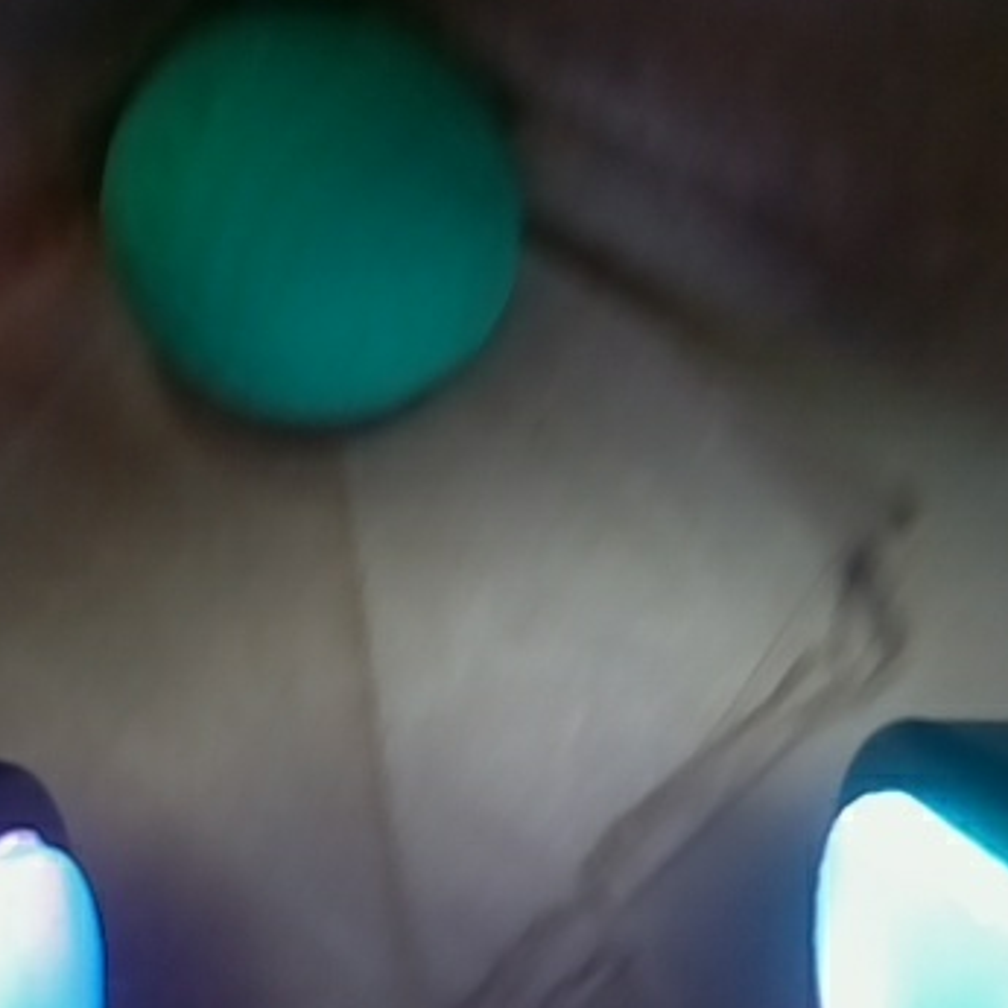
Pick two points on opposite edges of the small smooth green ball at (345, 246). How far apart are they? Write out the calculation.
True size ~ 4.1 cm
Edge pixels: (159, 59), (462, 363)
Apparent size = sqrt((462 - 159)**2 + (363 - 59)**2) = 429 px
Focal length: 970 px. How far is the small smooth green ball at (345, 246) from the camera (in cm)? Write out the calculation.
Distance = focal length * true size / apparent size = 970 * 4.1 / 429 = 9.3 cm
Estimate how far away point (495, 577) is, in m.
0.106
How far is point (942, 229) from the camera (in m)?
0.095
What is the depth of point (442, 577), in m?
0.106
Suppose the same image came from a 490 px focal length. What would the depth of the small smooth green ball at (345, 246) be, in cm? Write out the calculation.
Distance = focal length * true size / apparent size = 490 * 4.1 / 429 = 4.7 cm
